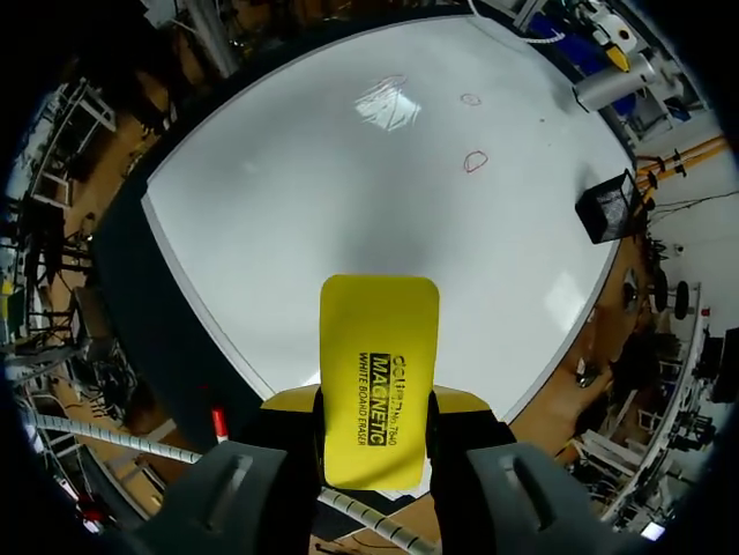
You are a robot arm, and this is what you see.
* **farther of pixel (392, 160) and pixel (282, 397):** Pixel (392, 160)
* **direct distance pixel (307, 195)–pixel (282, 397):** 21 cm
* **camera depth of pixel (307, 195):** 23 cm
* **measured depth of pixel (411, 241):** 24 cm
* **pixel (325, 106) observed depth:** 24 cm
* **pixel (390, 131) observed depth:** 25 cm
